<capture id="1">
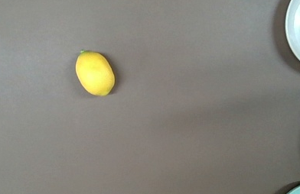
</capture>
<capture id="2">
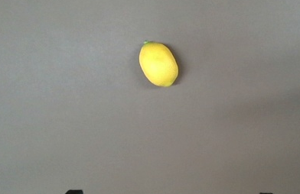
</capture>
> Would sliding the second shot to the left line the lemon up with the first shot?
yes
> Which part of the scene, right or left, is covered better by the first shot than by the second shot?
right
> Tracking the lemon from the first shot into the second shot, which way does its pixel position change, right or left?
right
